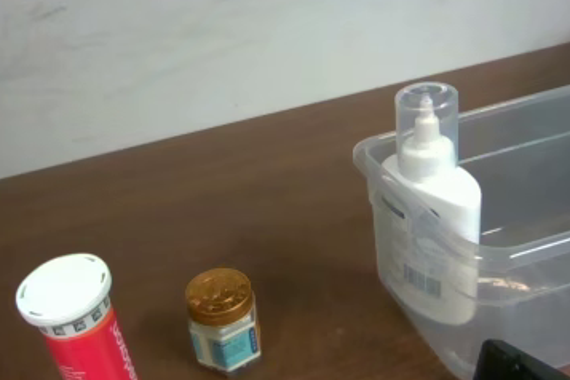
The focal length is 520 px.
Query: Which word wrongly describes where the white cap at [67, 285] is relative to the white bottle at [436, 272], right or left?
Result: Right
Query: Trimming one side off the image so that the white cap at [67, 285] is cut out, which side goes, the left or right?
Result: Left
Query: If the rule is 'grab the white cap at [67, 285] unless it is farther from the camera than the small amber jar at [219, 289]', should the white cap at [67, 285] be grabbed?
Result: Yes
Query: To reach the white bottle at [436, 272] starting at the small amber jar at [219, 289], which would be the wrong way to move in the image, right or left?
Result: Left
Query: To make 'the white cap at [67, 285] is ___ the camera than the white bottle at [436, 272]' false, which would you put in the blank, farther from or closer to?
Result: Farther from
